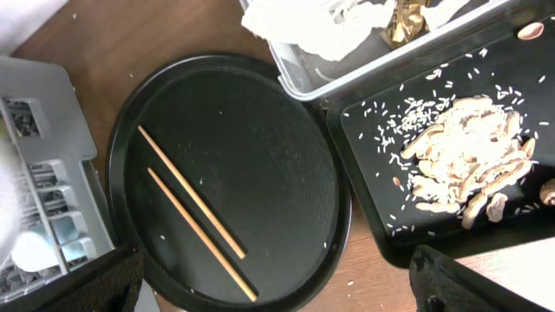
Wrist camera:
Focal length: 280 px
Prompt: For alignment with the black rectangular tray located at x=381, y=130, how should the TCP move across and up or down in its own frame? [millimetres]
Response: It's 115 mm right and 32 mm down in the gripper's frame.

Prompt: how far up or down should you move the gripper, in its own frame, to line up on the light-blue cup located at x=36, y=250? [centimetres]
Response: In the tool frame, the vertical correction needed to align with the light-blue cup located at x=36, y=250 is 20.0 cm down.

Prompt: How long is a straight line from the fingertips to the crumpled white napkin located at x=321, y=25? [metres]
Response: 0.219 m away.

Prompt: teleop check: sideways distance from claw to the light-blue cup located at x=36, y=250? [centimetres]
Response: Close to 32.1 cm left.

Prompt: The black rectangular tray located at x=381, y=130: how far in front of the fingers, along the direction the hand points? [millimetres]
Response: About 220 mm along the axis.

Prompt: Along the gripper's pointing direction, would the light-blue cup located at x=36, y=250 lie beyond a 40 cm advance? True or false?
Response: false

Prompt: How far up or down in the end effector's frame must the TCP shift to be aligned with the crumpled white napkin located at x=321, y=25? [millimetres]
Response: The TCP, moving up or down in the end effector's frame to center on the crumpled white napkin located at x=321, y=25, needs to go 73 mm up.

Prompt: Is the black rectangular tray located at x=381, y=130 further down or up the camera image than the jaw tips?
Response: In the camera image, the black rectangular tray located at x=381, y=130 appears further up.

